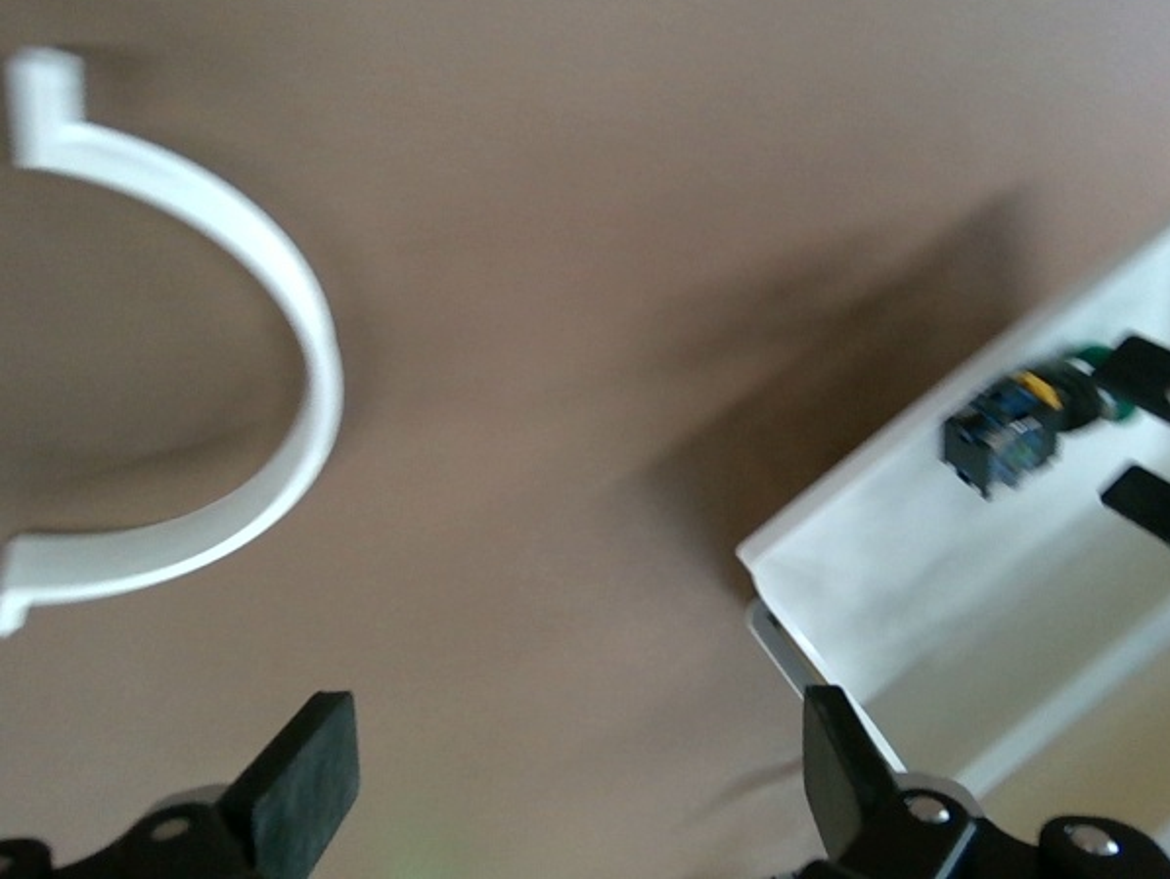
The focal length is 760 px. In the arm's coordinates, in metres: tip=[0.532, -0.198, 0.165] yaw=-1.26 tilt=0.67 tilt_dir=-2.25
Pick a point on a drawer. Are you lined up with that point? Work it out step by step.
Drawer: pixel (938, 586)
Going straight down, the gripper lands at: (423, 335)
Error right in the image: about 0.249 m
Error up in the image: about -0.192 m
Image right, in the arm's axes = (cos(yaw), sin(yaw)) = (cos(-1.26), sin(-1.26)) = (0.306, -0.952)
Image up, in the arm's axes = (-sin(yaw), cos(yaw)) = (0.952, 0.306)
Move = error right * image right + error up * image up = 0.249 * (0.306, -0.952) + (-0.192) * (0.952, 0.306) = (-0.107, -0.296) m
Target = tip + move = (0.532, -0.198) + (-0.107, -0.296) = (0.425, -0.494) m
Length of the move = sqrt((-0.107)^2 + (-0.296)^2) = 0.315 m
Lined up (within 0.02 m)? 0.315 >= 0.02, so no
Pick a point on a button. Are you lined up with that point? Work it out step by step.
Button: pixel (1008, 429)
Going straight down, the gripper lands at: (423, 335)
Error right in the image: about 0.224 m
Error up in the image: about -0.053 m
Image right, in the arm's axes = (cos(yaw), sin(yaw)) = (cos(-1.26), sin(-1.26)) = (0.306, -0.952)
Image up, in the arm's axes = (-sin(yaw), cos(yaw)) = (0.952, 0.306)
Move = error right * image right + error up * image up = 0.224 * (0.306, -0.952) + (-0.053) * (0.952, 0.306) = (0.018, -0.229) m
Target = tip + move = (0.532, -0.198) + (0.018, -0.229) = (0.550, -0.427) m
Length of the move = sqrt(0.018^2 + (-0.229)^2) = 0.230 m
Lined up (within 0.02 m)? 0.230 >= 0.02, so no
